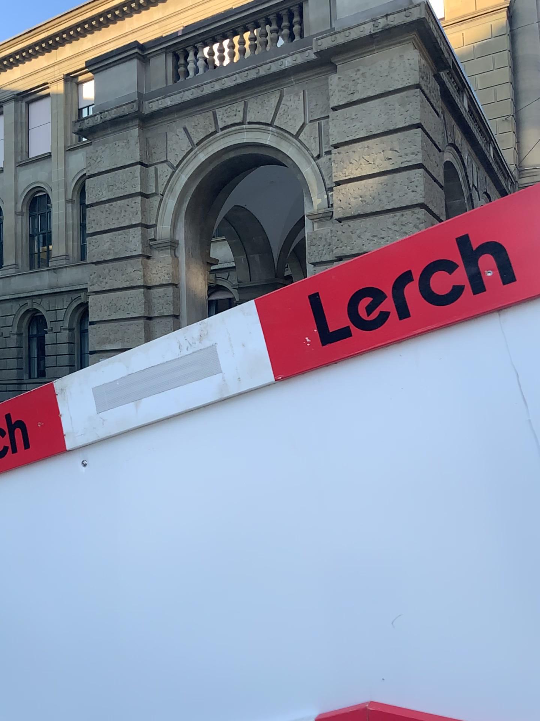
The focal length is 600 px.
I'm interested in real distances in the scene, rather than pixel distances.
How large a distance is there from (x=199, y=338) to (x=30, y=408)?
462 mm

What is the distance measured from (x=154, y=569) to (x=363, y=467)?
47 cm

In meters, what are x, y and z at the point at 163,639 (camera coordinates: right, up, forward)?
(-0.20, -0.53, 1.11)

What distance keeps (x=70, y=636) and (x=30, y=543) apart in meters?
0.21

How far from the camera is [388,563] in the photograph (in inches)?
35.9

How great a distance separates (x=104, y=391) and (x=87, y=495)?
23 centimetres

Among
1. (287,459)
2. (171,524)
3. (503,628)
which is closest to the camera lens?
(503,628)

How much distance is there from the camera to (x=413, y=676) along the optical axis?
884mm

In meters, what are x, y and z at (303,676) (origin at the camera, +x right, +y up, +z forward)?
(0.06, -0.52, 0.97)

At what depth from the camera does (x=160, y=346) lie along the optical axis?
1121 mm

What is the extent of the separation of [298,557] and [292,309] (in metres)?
0.41

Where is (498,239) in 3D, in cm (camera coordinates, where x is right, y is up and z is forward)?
(32, 16, 84)

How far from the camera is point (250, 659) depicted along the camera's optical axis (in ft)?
3.35

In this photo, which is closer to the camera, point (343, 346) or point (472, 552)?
point (472, 552)

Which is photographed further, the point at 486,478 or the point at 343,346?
the point at 343,346

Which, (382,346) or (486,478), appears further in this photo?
(382,346)

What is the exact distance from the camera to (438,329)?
889mm

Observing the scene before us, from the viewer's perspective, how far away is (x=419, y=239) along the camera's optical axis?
2.96 feet

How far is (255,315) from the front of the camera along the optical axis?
1.03 m

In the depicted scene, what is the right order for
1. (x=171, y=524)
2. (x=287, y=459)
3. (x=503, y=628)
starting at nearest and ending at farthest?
1. (x=503, y=628)
2. (x=287, y=459)
3. (x=171, y=524)

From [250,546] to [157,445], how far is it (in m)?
0.26

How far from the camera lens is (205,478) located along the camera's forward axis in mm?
1081

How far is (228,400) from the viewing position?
1068 millimetres
